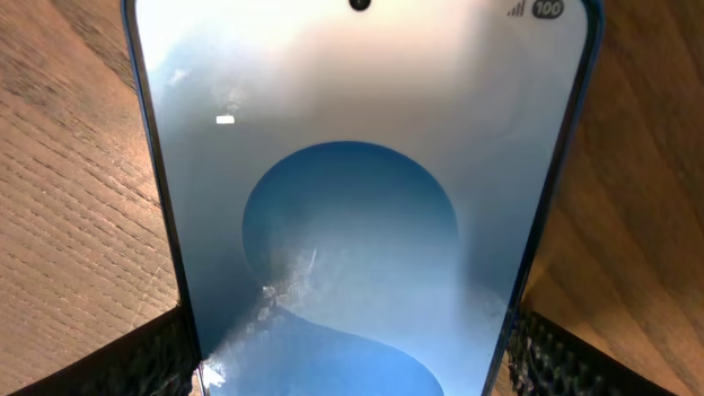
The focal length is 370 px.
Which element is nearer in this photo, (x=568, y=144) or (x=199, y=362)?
(x=568, y=144)

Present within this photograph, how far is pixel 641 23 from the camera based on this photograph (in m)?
0.065

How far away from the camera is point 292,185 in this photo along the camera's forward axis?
7.2 cm

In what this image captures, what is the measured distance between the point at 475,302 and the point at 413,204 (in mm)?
29

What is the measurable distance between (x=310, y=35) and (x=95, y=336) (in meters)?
0.098

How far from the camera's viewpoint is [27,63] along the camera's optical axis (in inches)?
2.71

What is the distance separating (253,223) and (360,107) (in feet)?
0.107

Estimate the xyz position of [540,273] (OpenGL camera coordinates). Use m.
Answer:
(0.046, -0.019, -0.089)

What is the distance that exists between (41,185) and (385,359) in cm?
8.8

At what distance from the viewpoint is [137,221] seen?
0.083 m

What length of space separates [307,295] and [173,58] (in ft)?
0.179

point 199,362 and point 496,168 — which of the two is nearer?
point 496,168

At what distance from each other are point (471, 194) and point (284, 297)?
47 mm

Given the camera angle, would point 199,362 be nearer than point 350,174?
No

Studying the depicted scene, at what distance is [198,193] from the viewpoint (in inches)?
2.90

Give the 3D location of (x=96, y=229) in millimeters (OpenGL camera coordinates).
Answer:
(-59, -7, -84)

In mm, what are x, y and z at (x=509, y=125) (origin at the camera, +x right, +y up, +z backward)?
(28, 13, -65)

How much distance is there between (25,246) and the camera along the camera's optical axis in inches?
3.41

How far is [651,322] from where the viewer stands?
0.095 meters

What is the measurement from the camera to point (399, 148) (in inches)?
2.69

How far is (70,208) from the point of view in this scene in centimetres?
8.2
